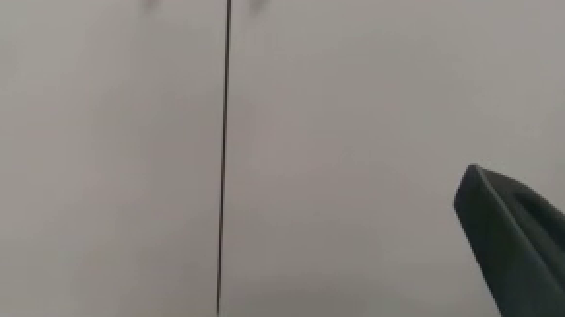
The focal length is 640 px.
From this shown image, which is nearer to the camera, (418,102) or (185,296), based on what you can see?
(418,102)

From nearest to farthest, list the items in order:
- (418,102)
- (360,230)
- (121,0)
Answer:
1. (121,0)
2. (418,102)
3. (360,230)

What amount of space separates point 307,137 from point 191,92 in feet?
0.36

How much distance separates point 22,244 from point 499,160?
469 mm

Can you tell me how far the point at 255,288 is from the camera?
0.69 m

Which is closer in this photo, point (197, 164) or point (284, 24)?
point (284, 24)

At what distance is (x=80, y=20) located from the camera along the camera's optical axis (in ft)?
1.58

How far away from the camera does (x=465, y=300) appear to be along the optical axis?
719 mm

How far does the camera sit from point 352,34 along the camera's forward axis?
51.2cm

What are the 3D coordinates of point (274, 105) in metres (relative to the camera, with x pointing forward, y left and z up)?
(0.546, 0.010, 0.043)

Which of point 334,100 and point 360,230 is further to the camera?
point 360,230

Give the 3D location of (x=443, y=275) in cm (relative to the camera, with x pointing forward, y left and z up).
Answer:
(69.3, -16.6, -12.5)

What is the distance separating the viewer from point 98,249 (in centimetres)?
63.2

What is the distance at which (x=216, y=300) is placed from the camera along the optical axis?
69.6cm

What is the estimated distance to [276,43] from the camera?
51.1 centimetres

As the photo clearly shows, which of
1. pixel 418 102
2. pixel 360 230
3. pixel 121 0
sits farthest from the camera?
pixel 360 230

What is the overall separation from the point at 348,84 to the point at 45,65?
0.25 m

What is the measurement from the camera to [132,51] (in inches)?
19.76

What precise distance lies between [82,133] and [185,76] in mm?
108

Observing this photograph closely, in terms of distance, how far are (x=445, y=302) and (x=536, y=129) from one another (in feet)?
0.76

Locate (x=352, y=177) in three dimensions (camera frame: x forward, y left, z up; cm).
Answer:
(60.1, -6.1, -1.9)

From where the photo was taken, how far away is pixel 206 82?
1.725ft

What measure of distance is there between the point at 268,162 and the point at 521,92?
21.5 centimetres
